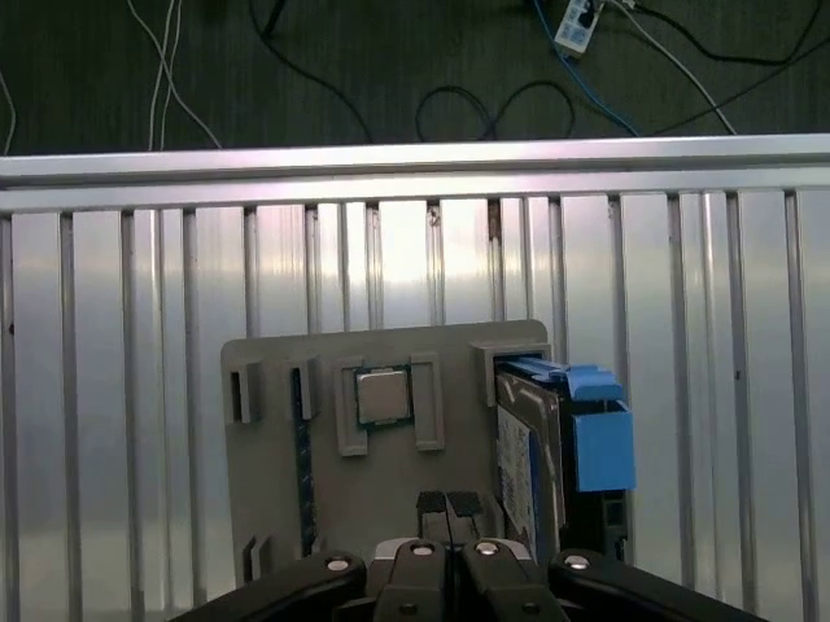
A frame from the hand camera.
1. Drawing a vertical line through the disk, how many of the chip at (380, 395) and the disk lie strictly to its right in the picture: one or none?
none
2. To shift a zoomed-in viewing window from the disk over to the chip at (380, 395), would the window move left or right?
left
